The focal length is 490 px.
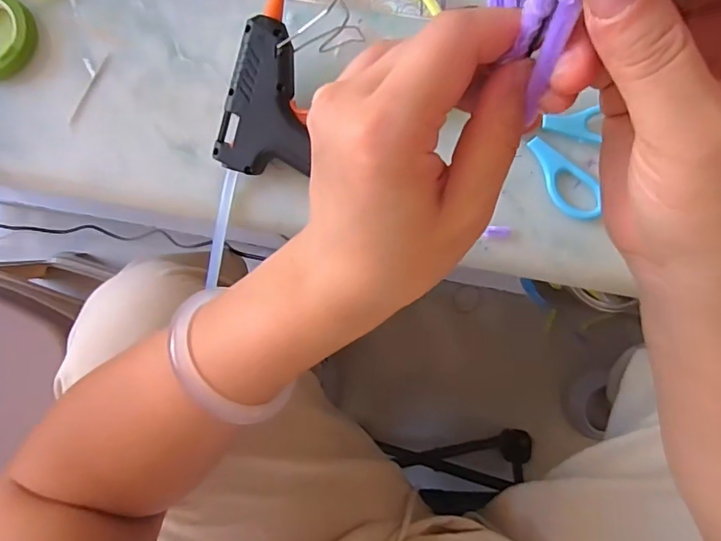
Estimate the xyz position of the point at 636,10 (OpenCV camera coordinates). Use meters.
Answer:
(0.074, -0.070, 0.128)

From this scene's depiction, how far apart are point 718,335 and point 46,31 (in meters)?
0.438

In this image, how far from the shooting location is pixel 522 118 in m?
0.166

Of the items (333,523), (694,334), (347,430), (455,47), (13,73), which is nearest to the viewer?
(455,47)

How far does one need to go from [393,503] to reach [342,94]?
0.407 meters

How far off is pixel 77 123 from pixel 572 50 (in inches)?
13.18

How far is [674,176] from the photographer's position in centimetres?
13.8

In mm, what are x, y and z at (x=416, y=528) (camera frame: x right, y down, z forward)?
(50, 228, 449)

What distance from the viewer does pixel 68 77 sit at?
1.136 feet

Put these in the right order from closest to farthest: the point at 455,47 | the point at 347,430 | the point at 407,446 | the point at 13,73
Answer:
the point at 455,47, the point at 13,73, the point at 347,430, the point at 407,446

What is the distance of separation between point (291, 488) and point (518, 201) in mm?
276

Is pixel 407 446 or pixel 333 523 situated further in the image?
pixel 407 446

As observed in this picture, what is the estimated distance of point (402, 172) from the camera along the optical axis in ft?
0.485

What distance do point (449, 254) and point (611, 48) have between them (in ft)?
0.270

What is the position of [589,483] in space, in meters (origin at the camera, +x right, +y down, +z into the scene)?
(0.198, 0.183, 0.432)

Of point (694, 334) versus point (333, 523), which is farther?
point (333, 523)

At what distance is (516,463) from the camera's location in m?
0.728

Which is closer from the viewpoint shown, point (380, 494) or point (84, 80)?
point (84, 80)

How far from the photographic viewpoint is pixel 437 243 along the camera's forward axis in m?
0.173

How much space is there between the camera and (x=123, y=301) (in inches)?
13.17

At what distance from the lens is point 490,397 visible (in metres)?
0.764

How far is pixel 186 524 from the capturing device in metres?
0.341

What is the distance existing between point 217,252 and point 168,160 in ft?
0.248
